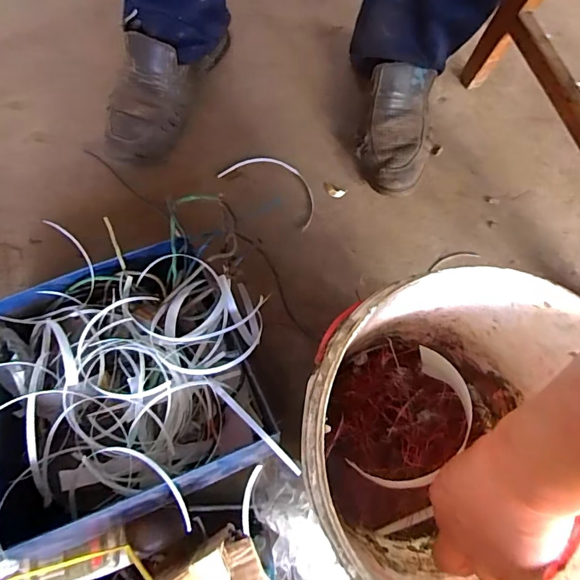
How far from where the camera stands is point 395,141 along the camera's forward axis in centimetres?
59.5

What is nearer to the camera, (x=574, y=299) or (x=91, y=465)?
(x=574, y=299)

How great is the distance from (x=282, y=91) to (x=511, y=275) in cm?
48.8

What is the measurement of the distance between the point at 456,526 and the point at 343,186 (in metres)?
0.439

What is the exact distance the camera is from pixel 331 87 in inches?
26.68

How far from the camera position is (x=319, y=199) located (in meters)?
0.615

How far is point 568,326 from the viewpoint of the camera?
0.343 metres

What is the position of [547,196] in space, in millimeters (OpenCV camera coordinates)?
(358, -130, 620)

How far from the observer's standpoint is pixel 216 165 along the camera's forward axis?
0.627 meters

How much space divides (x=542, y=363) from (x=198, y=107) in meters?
0.538

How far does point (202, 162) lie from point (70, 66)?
0.283 m

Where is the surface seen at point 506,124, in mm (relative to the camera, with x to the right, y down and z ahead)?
(319, -245, 661)

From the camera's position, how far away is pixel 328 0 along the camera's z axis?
75.2 centimetres

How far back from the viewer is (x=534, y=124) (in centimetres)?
65.8

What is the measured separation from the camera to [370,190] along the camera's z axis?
24.39 inches

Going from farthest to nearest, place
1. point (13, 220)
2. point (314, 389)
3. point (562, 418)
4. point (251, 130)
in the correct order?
point (251, 130)
point (13, 220)
point (314, 389)
point (562, 418)

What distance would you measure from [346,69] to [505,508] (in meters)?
0.625

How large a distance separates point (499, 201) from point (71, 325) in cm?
56.3

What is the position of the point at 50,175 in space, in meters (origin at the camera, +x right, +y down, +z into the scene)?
(-0.331, -0.158, 0.617)

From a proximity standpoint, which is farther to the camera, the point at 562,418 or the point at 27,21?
the point at 27,21

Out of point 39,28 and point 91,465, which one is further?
point 39,28

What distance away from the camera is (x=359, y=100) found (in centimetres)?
66.2

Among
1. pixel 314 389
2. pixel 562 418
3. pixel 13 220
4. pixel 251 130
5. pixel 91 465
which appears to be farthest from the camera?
pixel 251 130
